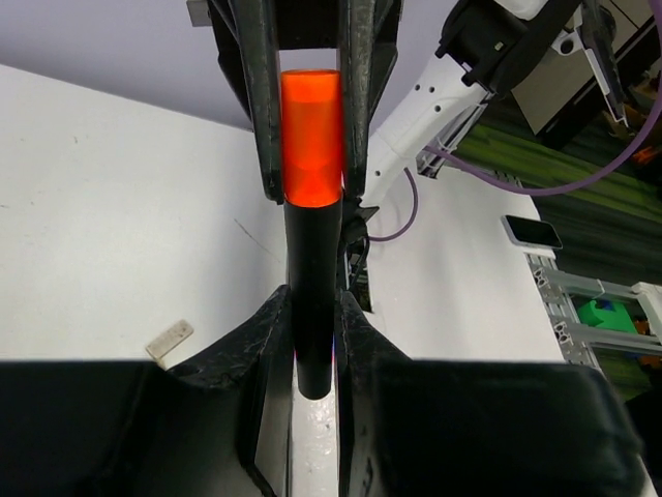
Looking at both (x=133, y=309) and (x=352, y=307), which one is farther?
(x=133, y=309)

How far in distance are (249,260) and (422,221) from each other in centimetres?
36.4

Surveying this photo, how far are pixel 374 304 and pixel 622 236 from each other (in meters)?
2.982

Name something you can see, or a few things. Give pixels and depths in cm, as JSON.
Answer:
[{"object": "marker", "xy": [311, 259], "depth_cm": 11.7}]

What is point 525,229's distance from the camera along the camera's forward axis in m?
0.892

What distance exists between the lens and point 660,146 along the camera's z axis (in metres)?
3.669

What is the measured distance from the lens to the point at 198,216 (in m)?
0.604

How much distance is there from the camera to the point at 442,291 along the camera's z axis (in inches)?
27.88

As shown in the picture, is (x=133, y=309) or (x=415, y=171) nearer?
(x=133, y=309)

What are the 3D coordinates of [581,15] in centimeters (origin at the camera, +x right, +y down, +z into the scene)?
(38.1, -36.0, 61.1)

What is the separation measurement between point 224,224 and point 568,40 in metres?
0.583

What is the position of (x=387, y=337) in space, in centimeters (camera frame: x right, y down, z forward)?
(8.5, 12.8, 61.2)

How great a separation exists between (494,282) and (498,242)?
0.365 feet

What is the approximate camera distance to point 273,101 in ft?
0.310

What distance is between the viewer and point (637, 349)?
79.7 centimetres

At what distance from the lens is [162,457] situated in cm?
4.0

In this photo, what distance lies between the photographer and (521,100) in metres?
3.349

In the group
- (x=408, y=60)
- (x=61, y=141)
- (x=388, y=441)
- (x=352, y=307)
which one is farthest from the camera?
(x=408, y=60)
